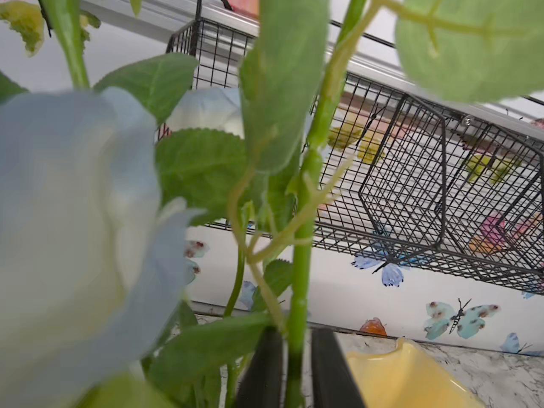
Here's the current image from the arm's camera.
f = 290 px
tool tip to the yellow vase along axis = 72 mm.
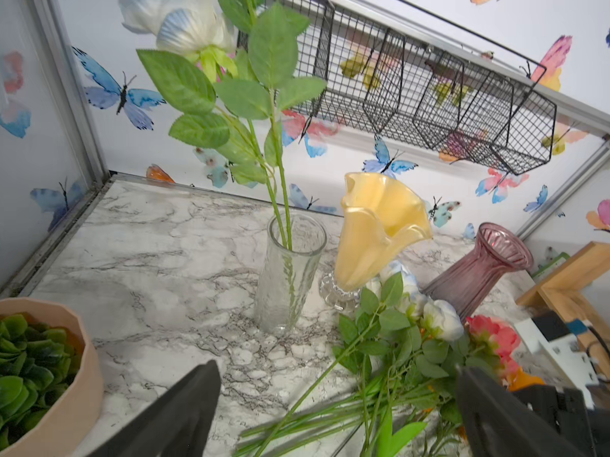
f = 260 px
tool tip to the tan pot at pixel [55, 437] along axis = 64 mm.
